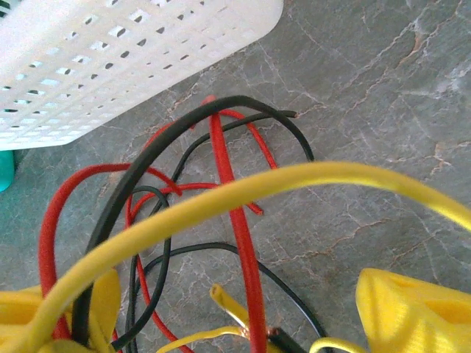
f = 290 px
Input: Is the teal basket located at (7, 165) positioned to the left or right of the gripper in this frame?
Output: Left
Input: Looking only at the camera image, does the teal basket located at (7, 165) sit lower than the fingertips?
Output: No
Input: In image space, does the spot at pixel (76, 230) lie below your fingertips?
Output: No
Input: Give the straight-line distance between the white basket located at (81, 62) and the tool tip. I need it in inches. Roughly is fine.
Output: 4 in
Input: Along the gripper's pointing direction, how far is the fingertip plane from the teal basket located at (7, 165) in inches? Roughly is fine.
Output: 6 in
